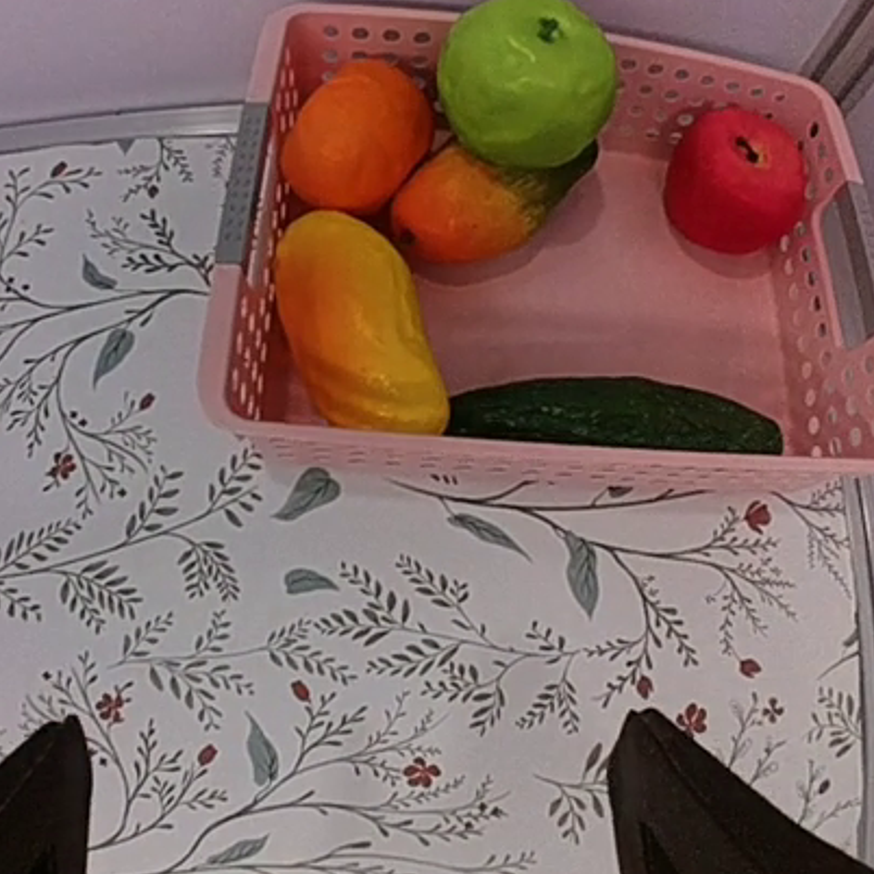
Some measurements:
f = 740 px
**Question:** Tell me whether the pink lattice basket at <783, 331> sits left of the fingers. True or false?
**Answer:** false

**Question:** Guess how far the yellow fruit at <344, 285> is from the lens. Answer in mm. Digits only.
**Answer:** 295

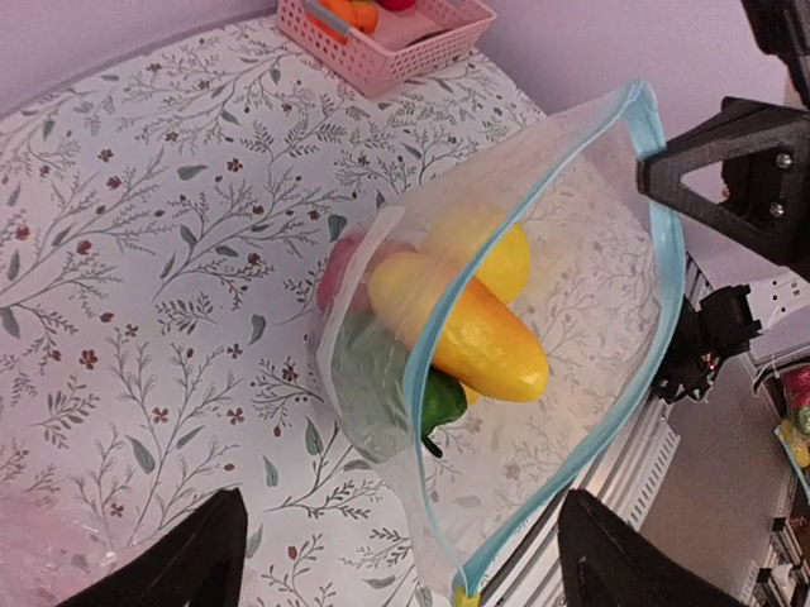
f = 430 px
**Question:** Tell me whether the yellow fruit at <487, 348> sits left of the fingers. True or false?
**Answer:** false

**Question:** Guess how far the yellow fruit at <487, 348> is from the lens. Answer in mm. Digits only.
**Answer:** 218

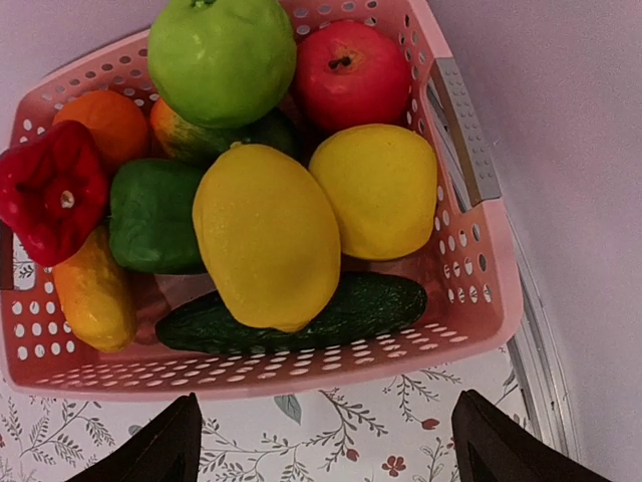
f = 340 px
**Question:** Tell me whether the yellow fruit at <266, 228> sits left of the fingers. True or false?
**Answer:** true

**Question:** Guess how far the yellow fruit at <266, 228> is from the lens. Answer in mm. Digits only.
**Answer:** 123

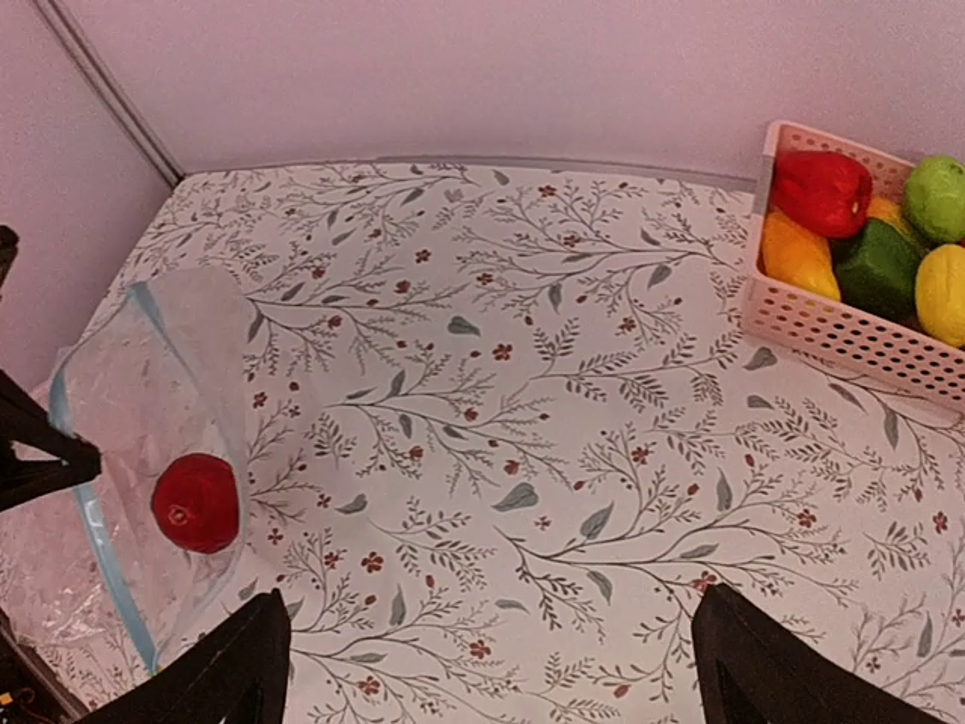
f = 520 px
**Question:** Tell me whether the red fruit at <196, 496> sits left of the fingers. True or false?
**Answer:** true

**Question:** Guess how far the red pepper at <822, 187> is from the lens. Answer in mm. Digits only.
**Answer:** 322

